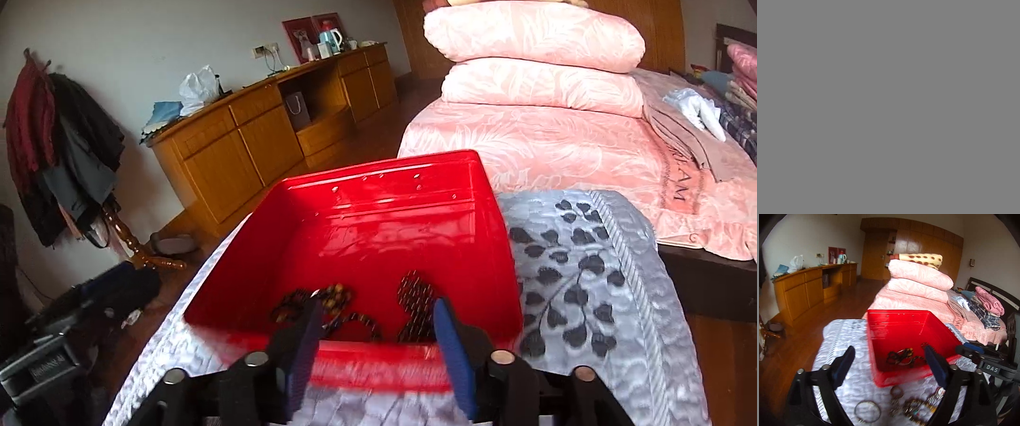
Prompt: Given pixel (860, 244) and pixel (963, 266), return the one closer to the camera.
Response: pixel (963, 266)

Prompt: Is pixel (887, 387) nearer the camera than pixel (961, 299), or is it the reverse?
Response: pixel (887, 387)

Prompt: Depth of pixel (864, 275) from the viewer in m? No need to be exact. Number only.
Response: 3.7

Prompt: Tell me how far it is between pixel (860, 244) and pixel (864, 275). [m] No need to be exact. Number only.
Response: 1.3

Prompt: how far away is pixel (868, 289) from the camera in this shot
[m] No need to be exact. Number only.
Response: 2.5

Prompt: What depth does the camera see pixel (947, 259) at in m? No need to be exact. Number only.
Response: 2.6

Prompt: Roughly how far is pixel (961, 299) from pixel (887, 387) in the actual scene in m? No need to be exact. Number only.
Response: 1.2

